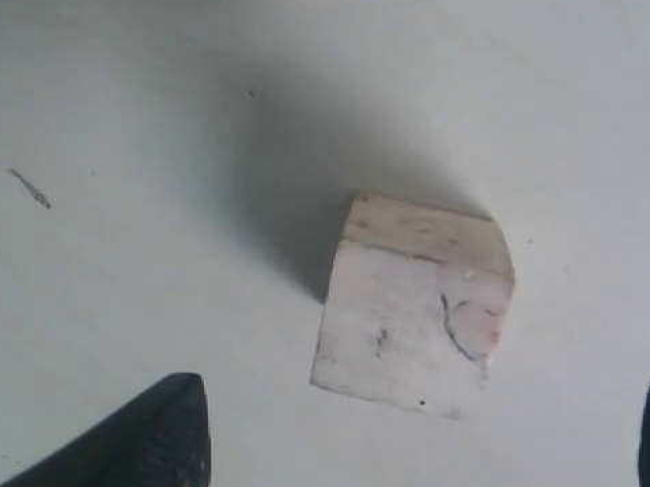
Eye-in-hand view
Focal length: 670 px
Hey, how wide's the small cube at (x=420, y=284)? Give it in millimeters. Edge to edge, the small cube at (x=420, y=284) spans 39 mm.
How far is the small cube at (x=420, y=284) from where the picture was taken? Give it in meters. From the lens, the small cube at (x=420, y=284) is about 0.149 m away.
